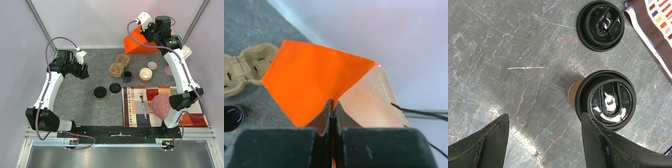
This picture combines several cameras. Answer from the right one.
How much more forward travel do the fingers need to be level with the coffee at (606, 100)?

3.0 inches

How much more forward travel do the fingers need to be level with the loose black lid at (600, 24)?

8.8 inches

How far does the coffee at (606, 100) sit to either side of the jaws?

right: 3.2 inches

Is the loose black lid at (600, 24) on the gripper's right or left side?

right

